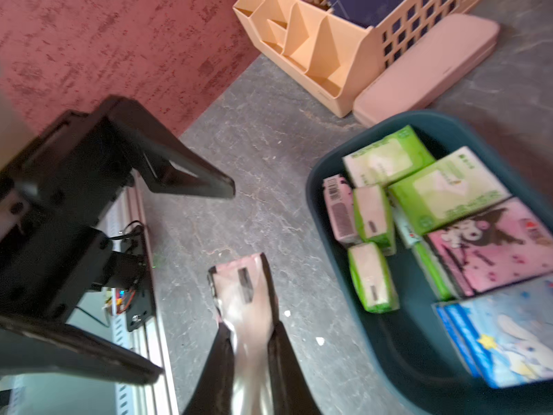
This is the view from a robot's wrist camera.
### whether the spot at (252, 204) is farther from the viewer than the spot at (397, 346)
Yes

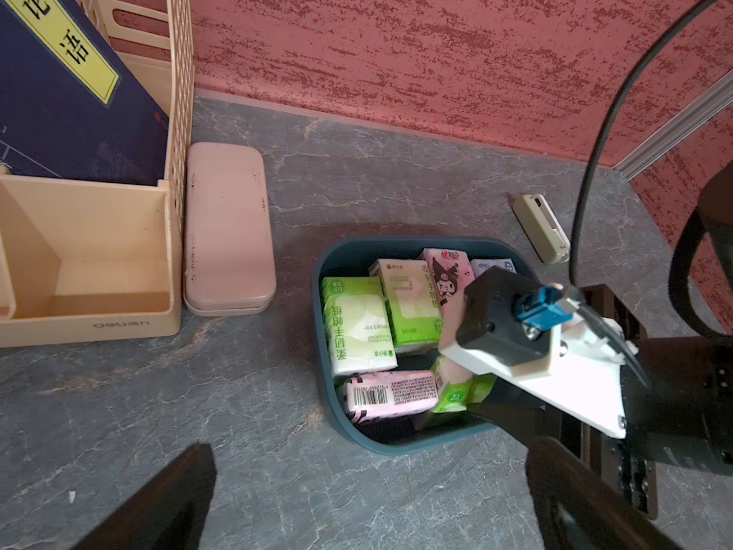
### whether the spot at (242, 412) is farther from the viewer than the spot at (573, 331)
Yes

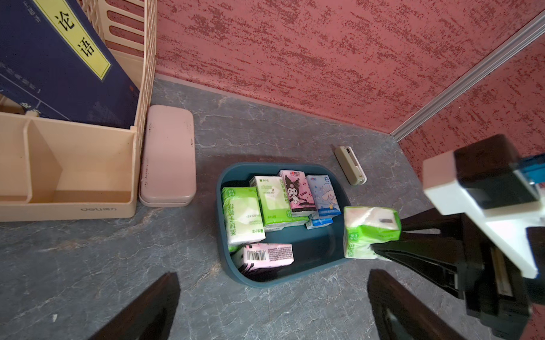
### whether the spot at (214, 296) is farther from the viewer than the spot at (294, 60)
No

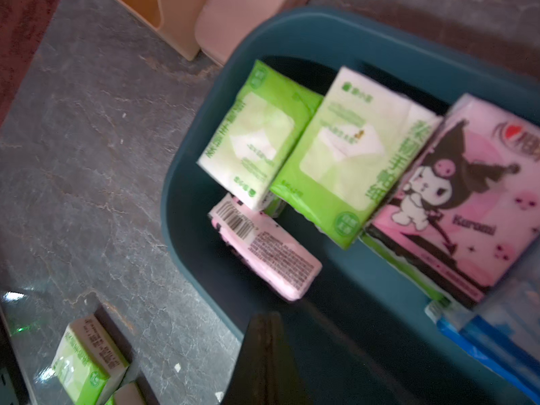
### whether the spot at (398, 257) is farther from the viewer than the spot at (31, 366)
No

